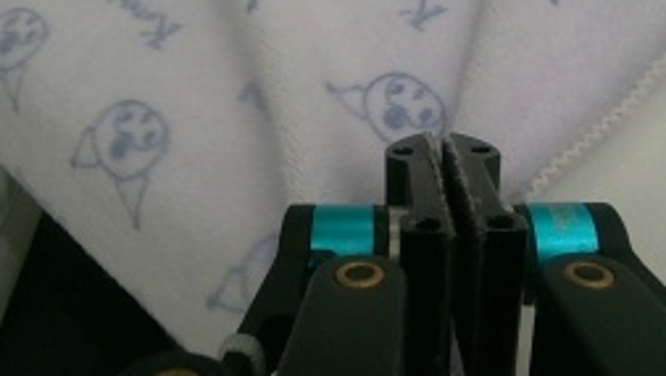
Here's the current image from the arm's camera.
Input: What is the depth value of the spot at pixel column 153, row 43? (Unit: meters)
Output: 0.153
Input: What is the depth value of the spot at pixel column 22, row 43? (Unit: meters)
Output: 0.157
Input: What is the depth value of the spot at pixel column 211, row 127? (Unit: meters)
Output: 0.137
